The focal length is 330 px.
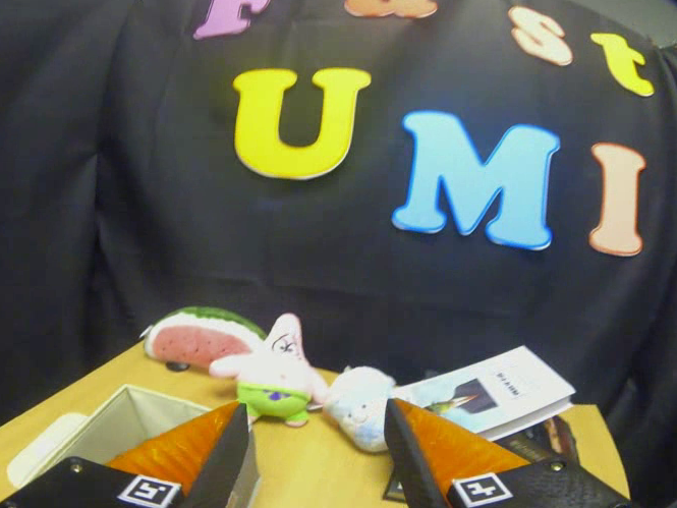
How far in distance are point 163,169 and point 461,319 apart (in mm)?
896

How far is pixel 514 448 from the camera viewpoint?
0.34m

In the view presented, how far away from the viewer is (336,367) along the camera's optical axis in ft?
2.68

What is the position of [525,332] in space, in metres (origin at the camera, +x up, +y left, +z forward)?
(-0.213, -0.469, 0.717)

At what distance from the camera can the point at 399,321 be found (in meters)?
0.77

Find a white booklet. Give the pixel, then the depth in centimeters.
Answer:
[494,391], 40.2 centimeters

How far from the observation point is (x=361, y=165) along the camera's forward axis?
0.75 metres

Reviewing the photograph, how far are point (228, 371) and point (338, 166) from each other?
558mm

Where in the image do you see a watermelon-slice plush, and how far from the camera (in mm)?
(194, 338), 626 mm

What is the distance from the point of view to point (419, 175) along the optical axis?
2.378ft

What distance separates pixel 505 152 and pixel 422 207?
257 mm

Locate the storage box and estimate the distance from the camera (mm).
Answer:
(132, 419), 357 mm

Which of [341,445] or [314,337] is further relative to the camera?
[314,337]

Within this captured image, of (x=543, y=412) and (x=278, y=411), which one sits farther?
(x=278, y=411)

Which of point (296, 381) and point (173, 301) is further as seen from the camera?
point (173, 301)

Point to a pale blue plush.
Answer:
(363, 405)

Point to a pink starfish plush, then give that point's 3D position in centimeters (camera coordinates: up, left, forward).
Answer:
[275,375], at (-23.6, 10.6, 52.8)

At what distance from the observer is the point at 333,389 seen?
0.54 m

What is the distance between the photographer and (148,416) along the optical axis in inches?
14.50

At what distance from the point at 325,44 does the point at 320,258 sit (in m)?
0.66

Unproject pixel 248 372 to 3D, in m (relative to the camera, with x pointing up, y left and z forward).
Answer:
(-0.237, 0.156, 0.537)

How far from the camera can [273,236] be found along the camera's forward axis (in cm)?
80.0
